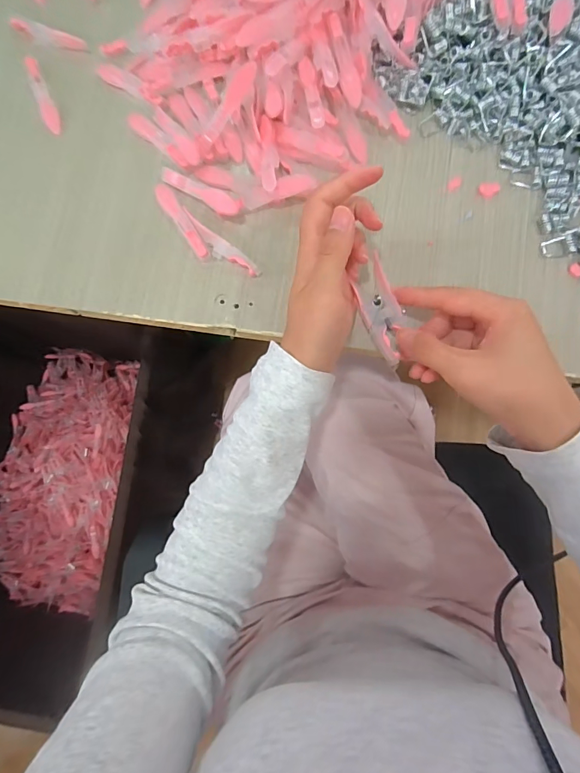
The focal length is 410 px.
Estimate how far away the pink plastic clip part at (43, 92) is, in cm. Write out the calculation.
Opposite edges: (30, 56), (57, 135)
Actual size ≈ 7.3 cm
Apparent size = √((57 - 30)² + (135 - 56)²) = 83 px
Depth = focal length · actual size / apparent size = 410 · 7.3 / 83 = 36.1 cm
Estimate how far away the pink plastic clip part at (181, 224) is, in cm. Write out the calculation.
Opposite edges: (157, 184), (205, 258)
Actual size ≈ 6.9 cm
Apparent size = √((205 - 157)² + (258 - 184)²) = 88 px
Depth = focal length · actual size / apparent size = 410 · 6.9 / 88 = 32.1 cm
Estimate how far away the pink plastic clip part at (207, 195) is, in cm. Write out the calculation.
Opposite edges: (164, 168), (240, 213)
Actual size ≈ 6.9 cm
Apparent size = √((240 - 164)² + (213 - 168)²) = 88 px
Depth = focal length · actual size / apparent size = 410 · 6.9 / 88 = 32.1 cm
